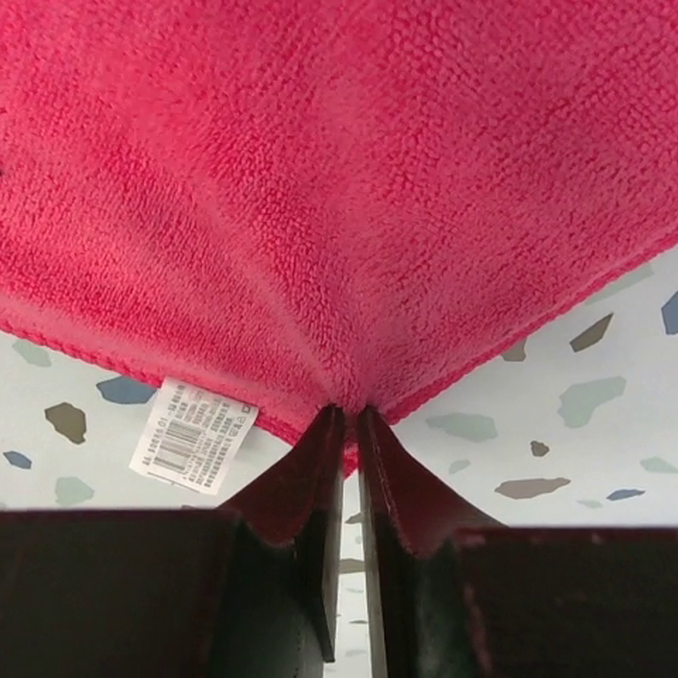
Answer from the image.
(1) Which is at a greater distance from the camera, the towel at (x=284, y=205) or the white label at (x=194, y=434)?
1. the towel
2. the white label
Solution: 2
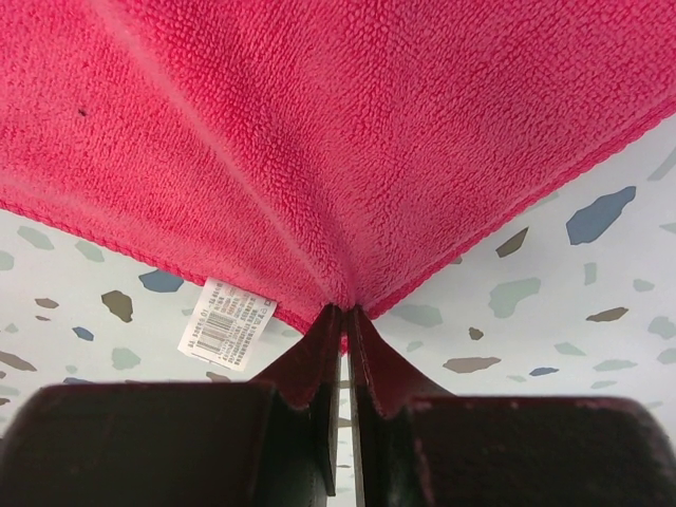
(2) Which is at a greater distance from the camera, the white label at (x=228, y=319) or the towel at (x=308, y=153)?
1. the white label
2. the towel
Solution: 1
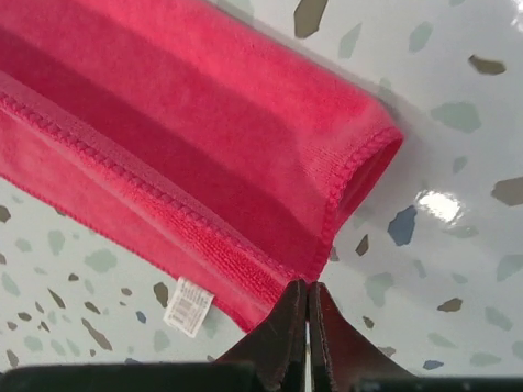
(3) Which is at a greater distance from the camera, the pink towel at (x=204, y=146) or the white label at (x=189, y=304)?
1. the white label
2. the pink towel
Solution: 1
